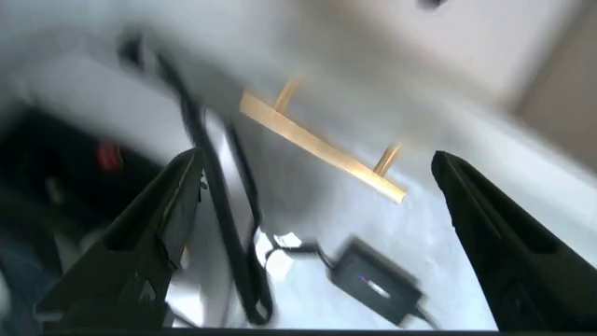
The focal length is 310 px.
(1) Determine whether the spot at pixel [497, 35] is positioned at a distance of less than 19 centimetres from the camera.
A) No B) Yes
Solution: A) No
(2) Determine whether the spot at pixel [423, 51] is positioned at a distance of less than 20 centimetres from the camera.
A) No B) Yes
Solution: A) No
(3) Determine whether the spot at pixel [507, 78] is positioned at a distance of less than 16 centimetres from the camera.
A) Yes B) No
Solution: B) No
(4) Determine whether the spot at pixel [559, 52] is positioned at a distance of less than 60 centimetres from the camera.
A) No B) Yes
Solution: B) Yes
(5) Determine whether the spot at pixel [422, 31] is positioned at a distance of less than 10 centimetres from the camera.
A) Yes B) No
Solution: B) No
